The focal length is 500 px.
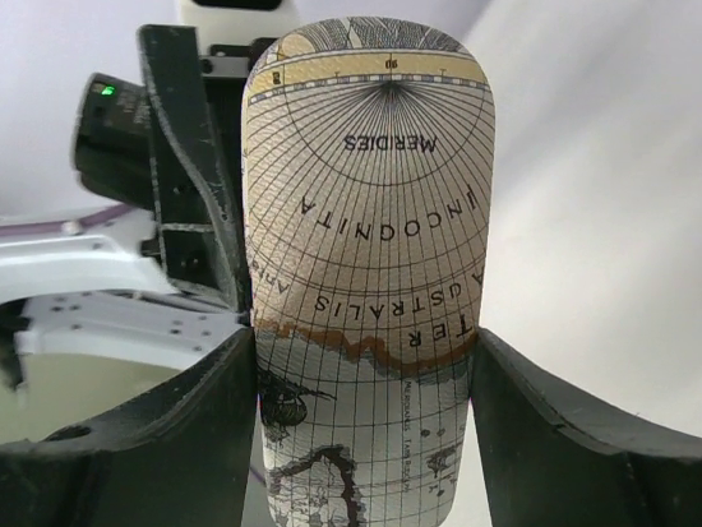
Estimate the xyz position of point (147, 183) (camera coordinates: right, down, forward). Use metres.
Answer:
(-0.113, -0.045, 0.282)

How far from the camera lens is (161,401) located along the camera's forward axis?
0.091 metres

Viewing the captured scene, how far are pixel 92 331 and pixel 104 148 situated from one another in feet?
0.864

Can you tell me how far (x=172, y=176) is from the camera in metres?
0.206

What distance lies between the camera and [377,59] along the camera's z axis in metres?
0.111

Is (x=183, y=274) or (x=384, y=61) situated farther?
(x=183, y=274)

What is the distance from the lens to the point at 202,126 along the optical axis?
189 millimetres

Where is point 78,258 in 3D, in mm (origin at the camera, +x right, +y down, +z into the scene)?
(-193, -4, 361)

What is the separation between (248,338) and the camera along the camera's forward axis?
0.132 meters

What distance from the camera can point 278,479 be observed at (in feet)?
0.451

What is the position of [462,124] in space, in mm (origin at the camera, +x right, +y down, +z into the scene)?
(25, -32, 115)

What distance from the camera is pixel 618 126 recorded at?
0.395 meters

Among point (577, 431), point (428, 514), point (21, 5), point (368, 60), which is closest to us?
point (577, 431)

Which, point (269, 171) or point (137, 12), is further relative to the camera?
point (137, 12)

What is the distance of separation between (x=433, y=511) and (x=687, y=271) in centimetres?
26.7

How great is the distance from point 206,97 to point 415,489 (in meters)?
0.157

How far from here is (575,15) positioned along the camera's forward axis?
1.571 ft

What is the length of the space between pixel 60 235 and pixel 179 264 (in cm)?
21.1

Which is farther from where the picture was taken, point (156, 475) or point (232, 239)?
point (232, 239)

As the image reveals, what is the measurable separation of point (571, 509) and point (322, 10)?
636 millimetres

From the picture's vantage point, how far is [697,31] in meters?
0.362

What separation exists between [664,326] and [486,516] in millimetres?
193

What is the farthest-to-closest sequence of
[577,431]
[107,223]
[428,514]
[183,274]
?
[107,223] → [183,274] → [428,514] → [577,431]
